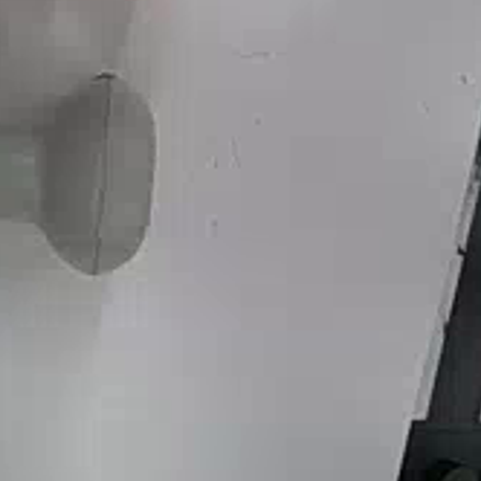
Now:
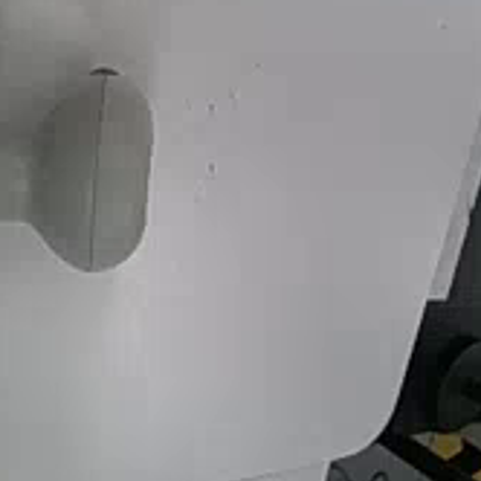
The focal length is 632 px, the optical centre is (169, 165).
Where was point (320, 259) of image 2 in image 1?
[313, 323]
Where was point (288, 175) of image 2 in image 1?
[284, 234]
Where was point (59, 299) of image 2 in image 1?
[61, 339]
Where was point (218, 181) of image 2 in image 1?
[219, 233]
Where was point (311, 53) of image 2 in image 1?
[306, 119]
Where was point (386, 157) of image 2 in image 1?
[375, 227]
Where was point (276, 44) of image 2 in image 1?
[274, 107]
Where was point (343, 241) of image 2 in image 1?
[335, 308]
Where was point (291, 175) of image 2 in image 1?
[286, 234]
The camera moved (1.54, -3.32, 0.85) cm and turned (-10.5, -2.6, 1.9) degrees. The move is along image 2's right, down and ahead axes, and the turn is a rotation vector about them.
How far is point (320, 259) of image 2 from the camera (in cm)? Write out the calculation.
Match in image 1: (313, 323)
Lens distortion: small
Without the rotation = (313, 323) rotated by (10.5, 2.6, -1.9) degrees = (342, 200)
Disparity in y = 200 - 259 = -59 px
Pixels from centre = 200 - 165 = 35 px
Depth = (focal length × move down - pixels from centre × move ahead) / disparity = (632 × (-3.32) - 35 × 0.85) / (-59) = (-2098.24 - 29.75) / (-59) = -2127.99 / (-59) = 36.1 cm
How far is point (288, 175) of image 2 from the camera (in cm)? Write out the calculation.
Match in image 1: (284, 234)
Lens distortion: small
Without the rotation = (284, 234) rotated by (10.5, 2.6, -1.9) degrees = (314, 114)
Disparity in y = 114 - 175 = -61 px
Pixels from centre = 114 - 165 = -51 px
Depth = (focal length × move down - pixels from centre × move ahead) / disparity = (632 × (-3.32) - (-51) × 0.85) / (-61) = (-2098.24 - (-43.35)) / (-61) = -2054.89 / (-61) = 33.7 cm
